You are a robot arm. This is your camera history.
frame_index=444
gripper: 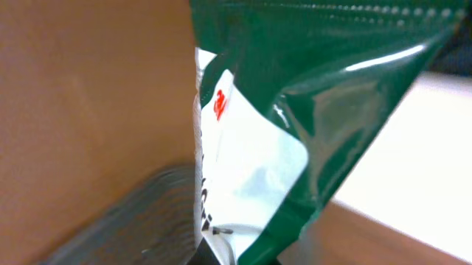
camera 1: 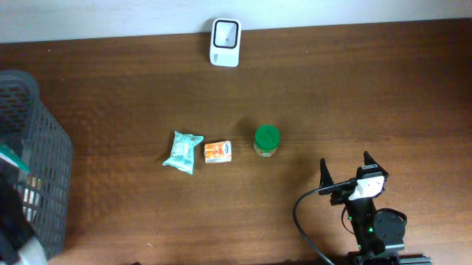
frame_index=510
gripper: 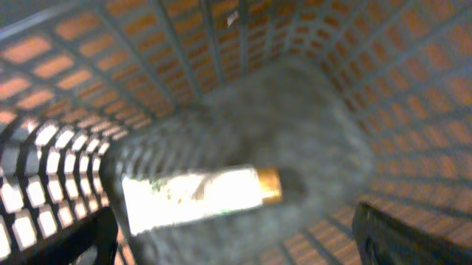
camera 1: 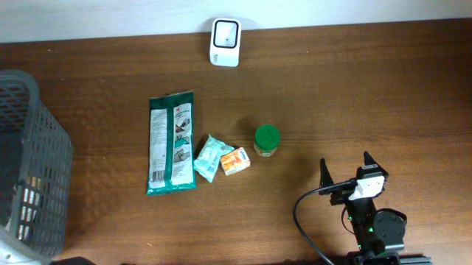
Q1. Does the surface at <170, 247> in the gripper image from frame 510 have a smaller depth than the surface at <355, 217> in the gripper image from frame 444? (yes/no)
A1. yes

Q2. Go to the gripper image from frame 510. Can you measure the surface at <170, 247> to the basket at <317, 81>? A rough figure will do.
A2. around 32cm

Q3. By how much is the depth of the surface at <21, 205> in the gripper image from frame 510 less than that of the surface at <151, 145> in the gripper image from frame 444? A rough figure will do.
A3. 33cm

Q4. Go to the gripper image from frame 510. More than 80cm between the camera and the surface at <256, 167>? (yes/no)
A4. no

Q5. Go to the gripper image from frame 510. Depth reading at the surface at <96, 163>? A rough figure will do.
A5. around 33cm

